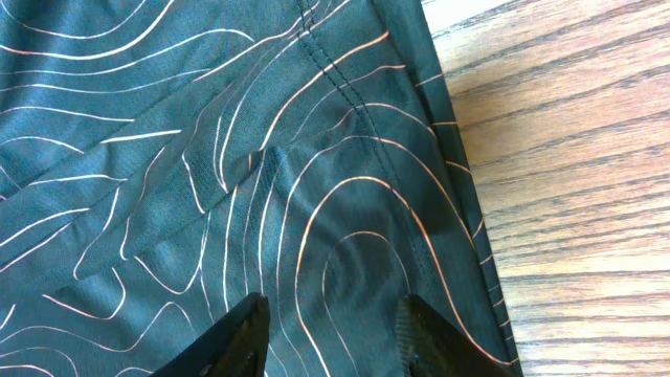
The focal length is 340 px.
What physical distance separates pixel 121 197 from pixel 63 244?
4.7 centimetres

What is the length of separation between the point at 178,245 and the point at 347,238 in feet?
0.243

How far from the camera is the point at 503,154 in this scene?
10.8 centimetres

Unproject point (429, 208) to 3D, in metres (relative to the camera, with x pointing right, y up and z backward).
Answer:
(0.033, -0.007, -0.116)

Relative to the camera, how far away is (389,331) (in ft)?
0.436

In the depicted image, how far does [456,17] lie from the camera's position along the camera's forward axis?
10.0 centimetres

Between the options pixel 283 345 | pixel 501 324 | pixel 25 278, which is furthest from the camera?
pixel 25 278

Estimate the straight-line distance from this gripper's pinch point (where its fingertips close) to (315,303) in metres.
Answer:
0.044

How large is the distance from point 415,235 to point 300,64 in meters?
0.070

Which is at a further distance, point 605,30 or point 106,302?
point 106,302

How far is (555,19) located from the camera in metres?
0.095

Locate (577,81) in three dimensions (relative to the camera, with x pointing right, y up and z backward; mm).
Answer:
(72, 31, -98)

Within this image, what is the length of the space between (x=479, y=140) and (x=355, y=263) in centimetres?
6.1

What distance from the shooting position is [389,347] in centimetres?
13.5

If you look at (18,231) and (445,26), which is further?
(18,231)

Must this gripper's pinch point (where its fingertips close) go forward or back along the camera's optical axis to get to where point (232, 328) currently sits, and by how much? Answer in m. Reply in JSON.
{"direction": "back", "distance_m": 0.024}

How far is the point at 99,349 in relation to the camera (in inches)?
6.90

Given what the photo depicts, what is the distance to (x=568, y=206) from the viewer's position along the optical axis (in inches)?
4.27

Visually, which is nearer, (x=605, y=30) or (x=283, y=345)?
(x=605, y=30)

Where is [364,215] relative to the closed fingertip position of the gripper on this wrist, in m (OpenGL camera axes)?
(0.012, 0.025, -0.026)

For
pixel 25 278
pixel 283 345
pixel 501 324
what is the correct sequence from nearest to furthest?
pixel 501 324 → pixel 283 345 → pixel 25 278

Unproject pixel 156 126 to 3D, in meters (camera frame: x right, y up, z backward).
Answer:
(-0.069, 0.024, -0.132)

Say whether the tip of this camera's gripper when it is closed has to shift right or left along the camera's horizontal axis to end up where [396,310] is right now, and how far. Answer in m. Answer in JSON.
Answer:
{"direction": "right", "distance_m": 0.025}

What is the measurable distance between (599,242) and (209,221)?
0.458ft

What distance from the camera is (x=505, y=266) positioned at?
0.118 m

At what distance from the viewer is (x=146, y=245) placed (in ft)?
0.487

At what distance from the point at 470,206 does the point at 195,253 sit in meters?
0.111
